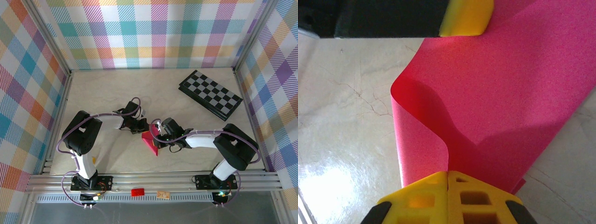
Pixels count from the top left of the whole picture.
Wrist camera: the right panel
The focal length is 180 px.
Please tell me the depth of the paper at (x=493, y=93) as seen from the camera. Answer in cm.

9.1 centimetres

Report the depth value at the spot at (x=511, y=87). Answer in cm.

8.7 centimetres

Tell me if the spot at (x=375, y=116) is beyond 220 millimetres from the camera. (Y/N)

N

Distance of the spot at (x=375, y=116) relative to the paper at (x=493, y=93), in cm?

9.8 centimetres

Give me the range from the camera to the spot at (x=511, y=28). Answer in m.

0.088 metres

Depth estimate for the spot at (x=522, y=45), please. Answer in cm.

8.5 centimetres

